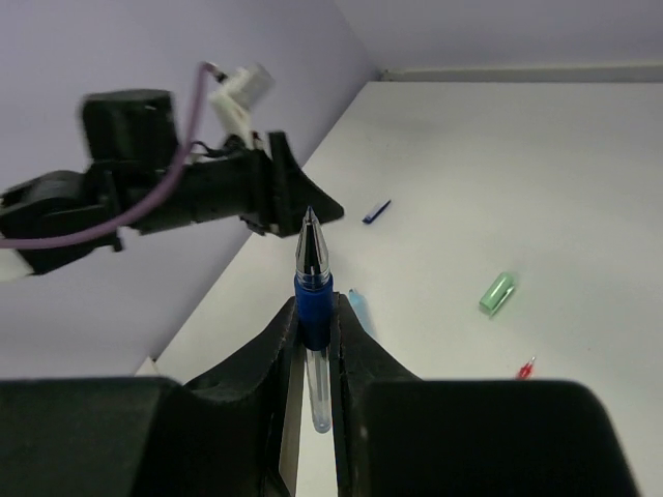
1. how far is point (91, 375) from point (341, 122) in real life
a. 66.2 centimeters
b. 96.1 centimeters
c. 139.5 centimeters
a.
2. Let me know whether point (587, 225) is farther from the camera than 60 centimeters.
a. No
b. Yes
a.
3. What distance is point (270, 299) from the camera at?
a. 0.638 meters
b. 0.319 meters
a.
